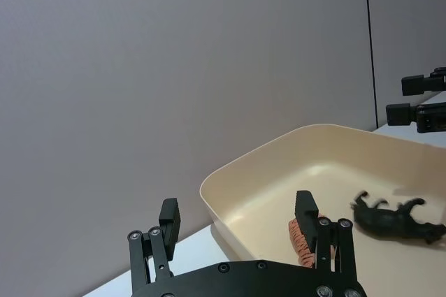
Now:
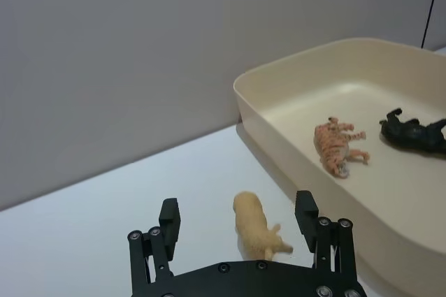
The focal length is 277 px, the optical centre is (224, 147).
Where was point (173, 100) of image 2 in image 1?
[140, 213]
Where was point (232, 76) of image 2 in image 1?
[198, 178]
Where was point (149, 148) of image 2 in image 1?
[119, 266]
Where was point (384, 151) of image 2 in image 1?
[361, 242]
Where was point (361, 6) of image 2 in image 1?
[311, 95]
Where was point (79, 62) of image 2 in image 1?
[35, 194]
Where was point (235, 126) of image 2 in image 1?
[209, 226]
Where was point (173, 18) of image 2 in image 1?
[131, 137]
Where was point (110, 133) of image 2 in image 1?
[74, 258]
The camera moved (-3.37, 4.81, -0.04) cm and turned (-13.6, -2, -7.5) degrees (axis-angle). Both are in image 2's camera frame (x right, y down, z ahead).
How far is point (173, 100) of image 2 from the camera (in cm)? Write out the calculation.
In image 1: (140, 213)
Lens distortion: small
Corrected for the turn = (140, 213) rotated by (13.6, 2, 7.5) degrees = (149, 135)
Disparity in y = 135 - 100 = 35 px
Pixels from centre = 135 - 147 = -12 px
Depth = (focal length * move down - pixels from centre * move ahead) / disparity = (277 * 4.81 - (-12) * (-0.04)) / 35 = (1332.37 - 0.48) / 35 = 1331.89 / 35 = 38.1 cm
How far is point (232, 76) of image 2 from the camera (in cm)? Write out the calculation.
In image 1: (198, 178)
Lens distortion: small
Corrected for the turn = (198, 178) rotated by (13.6, 2, 7.5) degrees = (208, 109)
Disparity in y = 109 - 76 = 33 px
Pixels from centre = 109 - 147 = -38 px
Depth = (focal length * move down - pixels from centre * move ahead) / disparity = (277 * 4.81 - (-38) * (-0.04)) / 33 = (1332.37 - 1.52) / 33 = 1330.85 / 33 = 40.3 cm
